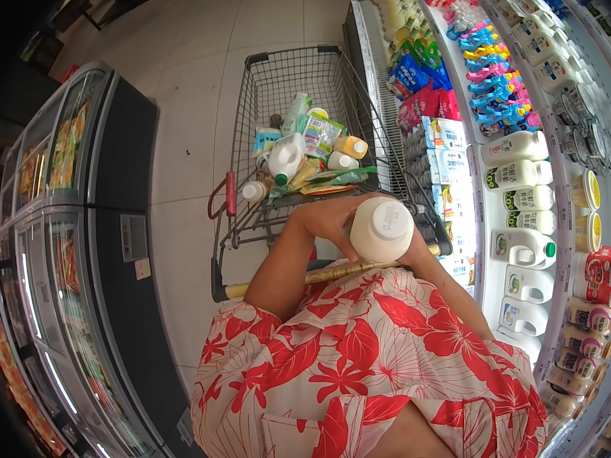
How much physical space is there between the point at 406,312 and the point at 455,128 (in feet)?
2.536

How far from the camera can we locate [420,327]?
267 mm

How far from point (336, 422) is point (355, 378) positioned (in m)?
0.055

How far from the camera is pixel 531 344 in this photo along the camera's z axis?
415 mm

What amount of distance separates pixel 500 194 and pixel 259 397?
0.847 metres

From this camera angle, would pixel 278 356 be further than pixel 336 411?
Yes

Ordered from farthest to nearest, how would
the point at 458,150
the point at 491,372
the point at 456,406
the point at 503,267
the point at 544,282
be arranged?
the point at 458,150, the point at 503,267, the point at 544,282, the point at 491,372, the point at 456,406

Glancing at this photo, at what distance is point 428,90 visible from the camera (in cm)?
73.3

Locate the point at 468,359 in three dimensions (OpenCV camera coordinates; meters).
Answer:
(0.184, 0.150, 0.190)

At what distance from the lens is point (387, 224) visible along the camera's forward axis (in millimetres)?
220

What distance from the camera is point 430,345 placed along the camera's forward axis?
0.736 ft

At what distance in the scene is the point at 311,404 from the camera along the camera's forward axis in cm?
16.5

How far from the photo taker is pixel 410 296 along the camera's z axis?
326mm

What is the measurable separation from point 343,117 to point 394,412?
3.420ft

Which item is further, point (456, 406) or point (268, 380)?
point (268, 380)

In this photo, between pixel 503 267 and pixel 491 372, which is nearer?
pixel 491 372

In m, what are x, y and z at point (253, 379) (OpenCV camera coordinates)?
(-0.053, 0.141, 0.186)

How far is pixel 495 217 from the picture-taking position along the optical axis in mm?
585

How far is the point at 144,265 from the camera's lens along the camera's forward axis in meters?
1.282

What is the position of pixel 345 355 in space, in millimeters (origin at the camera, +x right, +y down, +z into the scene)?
(38, 126, 209)

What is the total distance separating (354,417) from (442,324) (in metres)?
0.190

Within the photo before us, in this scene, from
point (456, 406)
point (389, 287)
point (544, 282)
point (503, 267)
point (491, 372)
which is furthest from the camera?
point (503, 267)

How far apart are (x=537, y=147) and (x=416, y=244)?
0.478 meters
